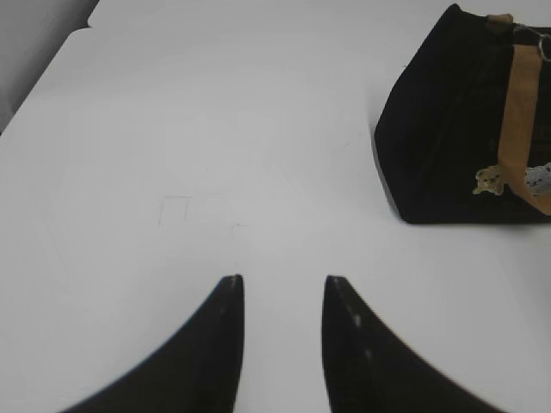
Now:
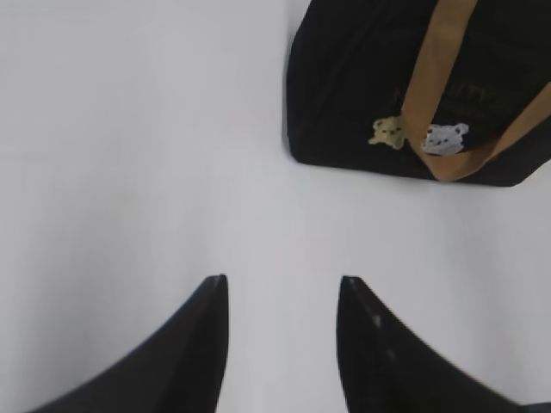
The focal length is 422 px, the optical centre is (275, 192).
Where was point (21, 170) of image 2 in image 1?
[165, 202]
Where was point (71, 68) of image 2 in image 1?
[203, 138]
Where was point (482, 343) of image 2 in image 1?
out of view
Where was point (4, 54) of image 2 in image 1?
[158, 131]
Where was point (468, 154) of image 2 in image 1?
out of view
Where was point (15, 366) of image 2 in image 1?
[148, 339]
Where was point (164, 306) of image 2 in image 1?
[267, 303]
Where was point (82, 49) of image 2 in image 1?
[211, 127]
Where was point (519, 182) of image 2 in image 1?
out of view
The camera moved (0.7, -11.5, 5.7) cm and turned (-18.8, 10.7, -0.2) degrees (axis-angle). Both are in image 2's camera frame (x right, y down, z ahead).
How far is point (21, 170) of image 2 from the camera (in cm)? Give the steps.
In image 1: (165, 202)
Lens distortion: small
With the camera's turn undone = (165, 202) rotated by (18.8, -10.7, 0.2) degrees = (67, 54)
Disparity in y = 54 - 170 = -116 px
Pixels from centre = 54 - 192 = -138 px
Depth = (focal length * move down - pixels from centre * move ahead) / disparity = (422 * (-11.5) - (-138) * 5.7) / (-116) = (-4853 - (-786.6)) / (-116) = -4066.4 / (-116) = 35.1 cm
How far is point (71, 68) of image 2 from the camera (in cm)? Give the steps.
In image 1: (203, 138)
Lens distortion: small
With the camera's turn undone = (203, 138) rotated by (18.8, -10.7, 0.2) degrees = (105, -23)
Disparity in y = -23 - 68 = -91 px
Pixels from centre = -23 - 192 = -215 px
Depth = (focal length * move down - pixels from centre * move ahead) / disparity = (422 * (-11.5) - (-215) * 5.7) / (-91) = (-4853 - (-1225.5)) / (-91) = -3627.5 / (-91) = 39.9 cm
